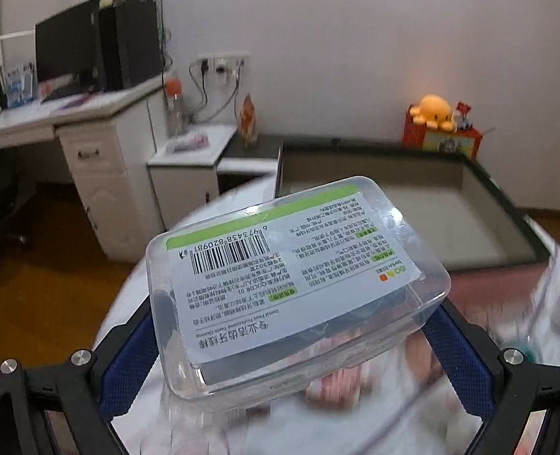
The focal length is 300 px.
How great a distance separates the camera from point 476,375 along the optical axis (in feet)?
0.20

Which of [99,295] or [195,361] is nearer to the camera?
[195,361]

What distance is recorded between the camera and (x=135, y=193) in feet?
3.50

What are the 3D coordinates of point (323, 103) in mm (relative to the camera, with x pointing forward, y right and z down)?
(1275, 195, -562)

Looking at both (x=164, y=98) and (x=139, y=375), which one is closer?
(x=139, y=375)

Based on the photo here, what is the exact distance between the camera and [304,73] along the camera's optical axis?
1.20m

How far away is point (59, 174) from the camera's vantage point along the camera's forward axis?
1.71 metres

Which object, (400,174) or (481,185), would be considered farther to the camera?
(400,174)

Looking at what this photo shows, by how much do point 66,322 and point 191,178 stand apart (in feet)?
2.73

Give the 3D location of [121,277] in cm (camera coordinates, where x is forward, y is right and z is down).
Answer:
(121.1, -71.3, 23.3)

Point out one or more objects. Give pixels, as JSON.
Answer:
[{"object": "clear plastic box", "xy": [297, 286]}]

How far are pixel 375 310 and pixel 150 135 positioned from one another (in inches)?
49.11

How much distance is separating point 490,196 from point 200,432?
40.2cm

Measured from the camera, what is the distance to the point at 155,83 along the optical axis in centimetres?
108.8

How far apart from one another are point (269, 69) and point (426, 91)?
0.74 metres

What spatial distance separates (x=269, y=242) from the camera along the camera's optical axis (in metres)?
0.09

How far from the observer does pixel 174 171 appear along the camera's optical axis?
112.3 centimetres

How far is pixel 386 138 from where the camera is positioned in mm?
1339
